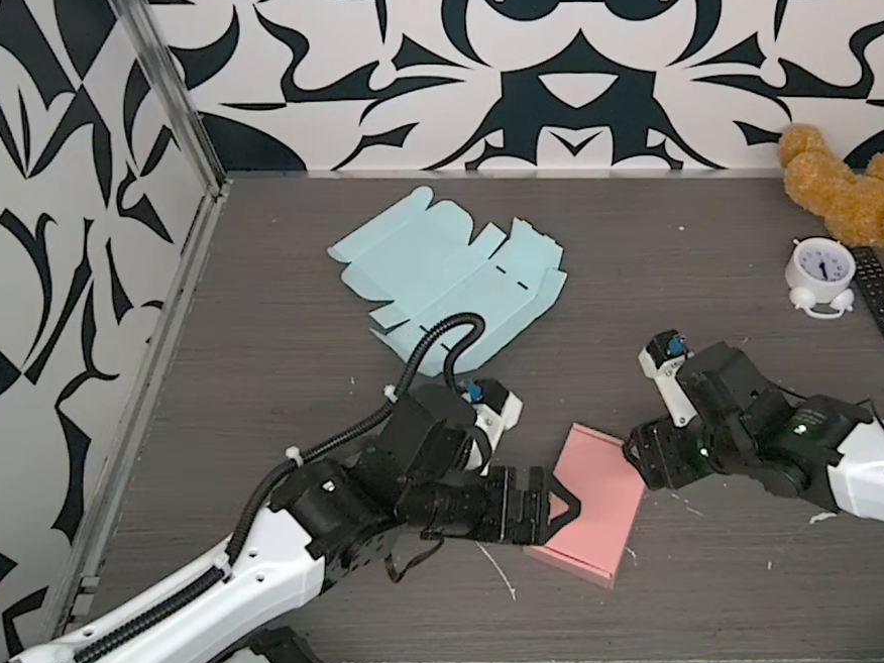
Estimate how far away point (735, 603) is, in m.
0.83
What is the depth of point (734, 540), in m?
0.87
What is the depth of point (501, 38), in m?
1.10
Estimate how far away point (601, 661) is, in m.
0.80
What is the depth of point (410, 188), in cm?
121.4
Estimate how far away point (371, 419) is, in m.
0.62
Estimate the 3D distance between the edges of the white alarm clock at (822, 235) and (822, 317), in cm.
12.4
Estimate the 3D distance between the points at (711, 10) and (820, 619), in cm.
76.8
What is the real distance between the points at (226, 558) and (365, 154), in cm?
84.2
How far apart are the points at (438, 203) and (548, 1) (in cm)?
34.2
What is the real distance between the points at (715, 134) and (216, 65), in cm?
77.6
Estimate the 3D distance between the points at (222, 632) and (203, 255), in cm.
79.9
